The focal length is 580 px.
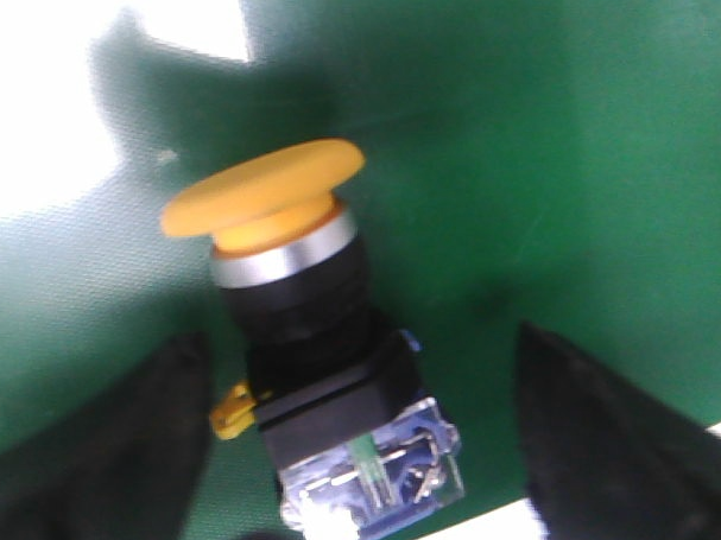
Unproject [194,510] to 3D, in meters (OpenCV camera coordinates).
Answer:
(-0.038, 0.055, 0.138)

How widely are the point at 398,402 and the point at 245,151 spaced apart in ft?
0.18

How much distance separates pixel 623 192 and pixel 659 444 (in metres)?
0.07

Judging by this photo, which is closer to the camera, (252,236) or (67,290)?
(252,236)

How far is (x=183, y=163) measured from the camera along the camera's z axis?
115 millimetres

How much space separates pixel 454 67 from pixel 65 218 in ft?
0.27

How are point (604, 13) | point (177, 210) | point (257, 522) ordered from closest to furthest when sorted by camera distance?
point (177, 210)
point (604, 13)
point (257, 522)

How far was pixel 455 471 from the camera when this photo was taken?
0.406ft

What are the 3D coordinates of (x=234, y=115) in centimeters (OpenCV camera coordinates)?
(-2.4, -3.0, 11.2)

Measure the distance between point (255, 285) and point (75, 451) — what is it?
3.5cm

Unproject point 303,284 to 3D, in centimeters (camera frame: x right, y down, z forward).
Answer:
(-1.0, 0.2, 9.8)

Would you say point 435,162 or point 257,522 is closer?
point 435,162

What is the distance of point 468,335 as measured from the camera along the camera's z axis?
0.424ft

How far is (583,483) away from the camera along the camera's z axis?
0.09 metres

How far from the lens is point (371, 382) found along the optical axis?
101mm

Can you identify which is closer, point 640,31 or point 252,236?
point 252,236

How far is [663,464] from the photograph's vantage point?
0.241 feet

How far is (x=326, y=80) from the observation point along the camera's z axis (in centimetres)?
11.0

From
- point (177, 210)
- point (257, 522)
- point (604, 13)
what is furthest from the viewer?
point (257, 522)

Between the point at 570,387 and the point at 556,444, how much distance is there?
0.036ft

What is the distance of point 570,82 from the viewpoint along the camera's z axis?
11.9 centimetres

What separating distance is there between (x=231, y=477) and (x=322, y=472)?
38 millimetres

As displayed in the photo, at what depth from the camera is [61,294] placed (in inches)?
4.77
